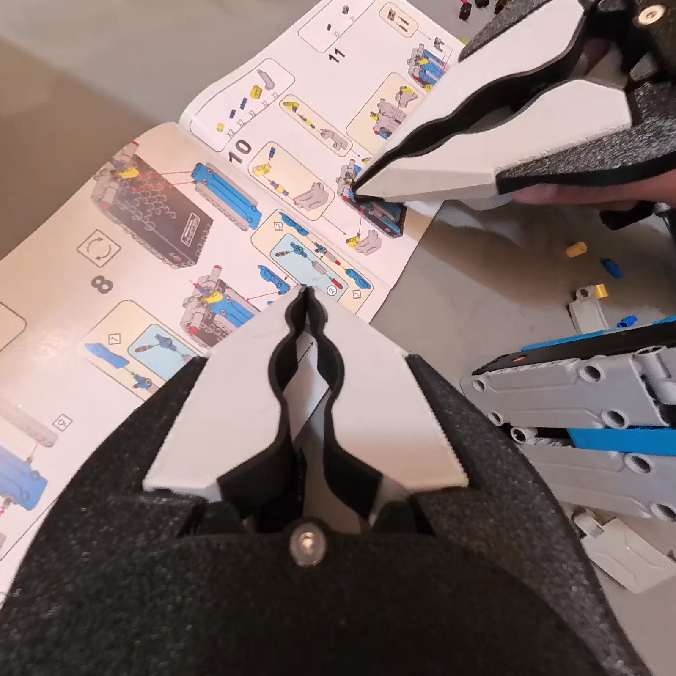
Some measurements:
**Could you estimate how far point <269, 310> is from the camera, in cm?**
11.4 cm

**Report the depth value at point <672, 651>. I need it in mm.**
188 mm

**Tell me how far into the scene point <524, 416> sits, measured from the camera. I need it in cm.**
15.1 cm

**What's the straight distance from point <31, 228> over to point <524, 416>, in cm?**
21.0 cm

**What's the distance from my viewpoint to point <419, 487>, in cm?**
6.6 cm

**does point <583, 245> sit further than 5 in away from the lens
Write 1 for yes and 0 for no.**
1

